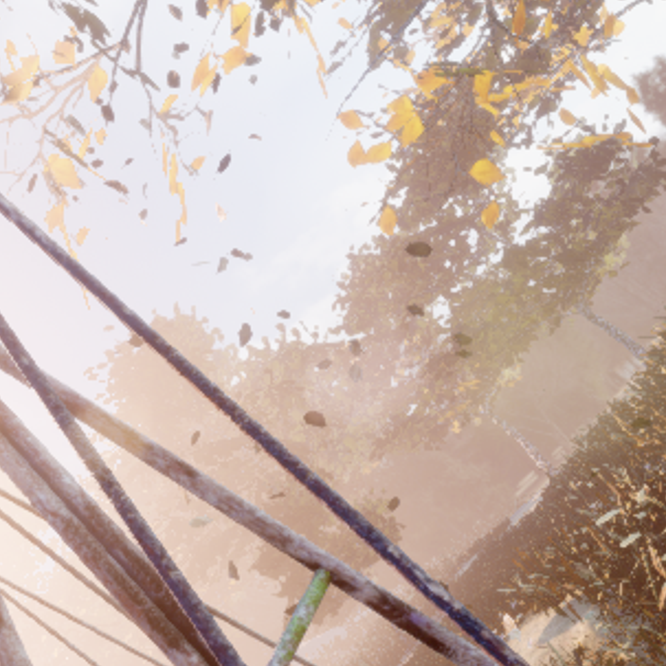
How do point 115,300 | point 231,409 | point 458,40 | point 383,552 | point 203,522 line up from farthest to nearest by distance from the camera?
point 458,40
point 203,522
point 115,300
point 231,409
point 383,552

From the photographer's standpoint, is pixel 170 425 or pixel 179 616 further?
pixel 170 425

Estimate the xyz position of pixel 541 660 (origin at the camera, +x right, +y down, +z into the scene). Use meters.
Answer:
(3.72, 6.06, 13.10)

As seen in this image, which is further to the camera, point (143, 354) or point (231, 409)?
point (143, 354)

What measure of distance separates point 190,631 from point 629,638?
11831 mm

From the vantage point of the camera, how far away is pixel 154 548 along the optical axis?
98cm

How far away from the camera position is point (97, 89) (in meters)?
13.6

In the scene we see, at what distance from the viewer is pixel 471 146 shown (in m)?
36.0

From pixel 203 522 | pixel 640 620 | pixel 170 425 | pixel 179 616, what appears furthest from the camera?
pixel 170 425

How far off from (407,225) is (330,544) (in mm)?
18545

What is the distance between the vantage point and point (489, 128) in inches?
1381

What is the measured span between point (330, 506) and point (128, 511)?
323 millimetres

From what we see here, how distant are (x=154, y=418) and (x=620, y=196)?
31.1m

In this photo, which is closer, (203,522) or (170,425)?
(203,522)

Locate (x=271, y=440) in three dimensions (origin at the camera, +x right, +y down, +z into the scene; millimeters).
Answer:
(-110, 184, 1164)

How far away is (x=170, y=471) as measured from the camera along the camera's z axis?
2.29 metres

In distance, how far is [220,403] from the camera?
1196 mm

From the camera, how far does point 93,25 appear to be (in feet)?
40.1

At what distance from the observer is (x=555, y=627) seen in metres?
14.2

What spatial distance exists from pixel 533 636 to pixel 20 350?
1591 cm

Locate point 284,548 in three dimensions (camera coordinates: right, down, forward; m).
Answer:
(-0.17, 0.71, 2.24)

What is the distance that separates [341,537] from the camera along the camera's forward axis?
34.2 meters

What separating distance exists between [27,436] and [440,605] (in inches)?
64.7
